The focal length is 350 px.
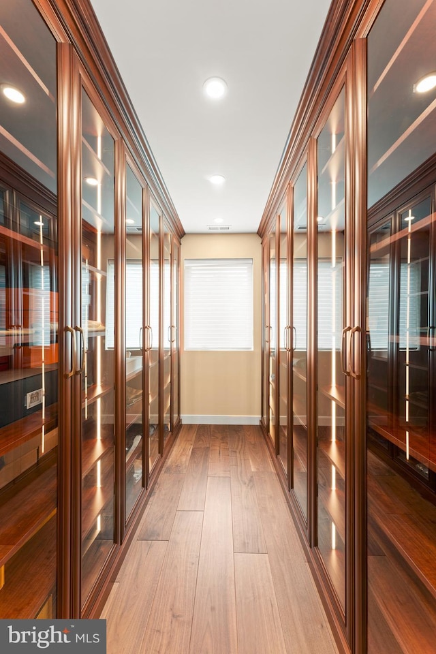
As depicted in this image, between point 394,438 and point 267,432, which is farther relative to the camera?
point 267,432

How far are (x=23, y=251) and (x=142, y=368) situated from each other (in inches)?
59.5

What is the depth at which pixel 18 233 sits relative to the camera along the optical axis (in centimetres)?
100

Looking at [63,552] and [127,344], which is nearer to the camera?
[63,552]

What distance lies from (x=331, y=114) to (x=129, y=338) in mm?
1581

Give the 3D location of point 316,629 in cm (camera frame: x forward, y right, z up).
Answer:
(150, 42, -130)

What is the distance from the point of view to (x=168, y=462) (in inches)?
131

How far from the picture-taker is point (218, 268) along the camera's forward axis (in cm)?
466

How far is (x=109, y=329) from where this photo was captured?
182 cm

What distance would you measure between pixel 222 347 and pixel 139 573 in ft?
10.0

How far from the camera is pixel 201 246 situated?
4.64 metres

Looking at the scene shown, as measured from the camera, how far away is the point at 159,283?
3090mm

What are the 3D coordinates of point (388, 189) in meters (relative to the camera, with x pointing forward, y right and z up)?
(1.06, 0.52, 0.42)

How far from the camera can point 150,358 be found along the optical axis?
2656mm

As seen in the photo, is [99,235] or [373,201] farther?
[99,235]

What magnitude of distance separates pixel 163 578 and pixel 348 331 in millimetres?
1580

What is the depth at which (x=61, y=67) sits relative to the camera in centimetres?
125

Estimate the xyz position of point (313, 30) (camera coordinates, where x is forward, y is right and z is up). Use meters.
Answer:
(1.45, 0.40, 1.24)

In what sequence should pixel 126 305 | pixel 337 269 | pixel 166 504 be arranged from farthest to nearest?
pixel 166 504 > pixel 126 305 > pixel 337 269

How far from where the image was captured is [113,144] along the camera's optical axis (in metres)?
1.84

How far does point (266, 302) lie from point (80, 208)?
2.94m

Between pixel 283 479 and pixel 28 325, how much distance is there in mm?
2376

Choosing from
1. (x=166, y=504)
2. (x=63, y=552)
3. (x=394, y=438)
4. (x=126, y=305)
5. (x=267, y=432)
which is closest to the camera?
(x=394, y=438)
